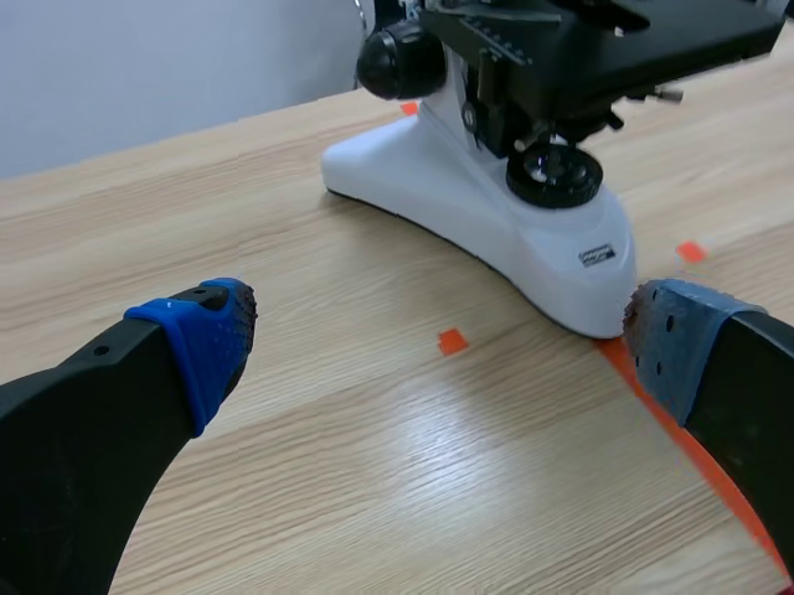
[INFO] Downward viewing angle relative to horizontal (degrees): 49
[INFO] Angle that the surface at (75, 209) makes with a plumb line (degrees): 90
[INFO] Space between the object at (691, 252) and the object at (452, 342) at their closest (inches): 7.7
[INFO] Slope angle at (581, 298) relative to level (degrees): 66
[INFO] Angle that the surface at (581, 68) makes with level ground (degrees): 3
